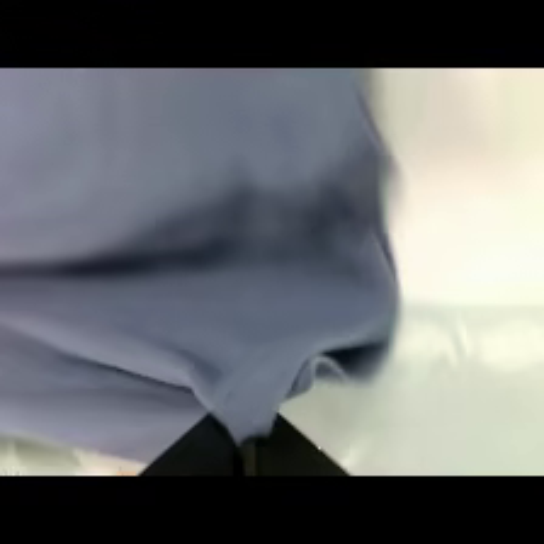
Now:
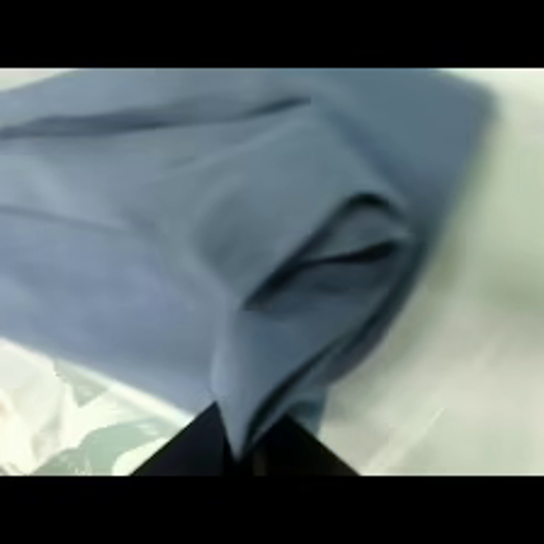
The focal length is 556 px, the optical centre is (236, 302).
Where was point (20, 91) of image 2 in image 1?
out of view
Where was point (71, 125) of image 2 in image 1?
out of view
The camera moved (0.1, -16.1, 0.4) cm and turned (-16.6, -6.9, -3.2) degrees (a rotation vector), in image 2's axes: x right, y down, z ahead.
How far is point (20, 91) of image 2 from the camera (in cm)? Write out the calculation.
In image 1: out of view, so can't triangulate
Depth by eye ~ 23.5 cm
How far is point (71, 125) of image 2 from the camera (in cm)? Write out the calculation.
In image 1: out of view, so can't triangulate
Depth by eye ~ 22.8 cm
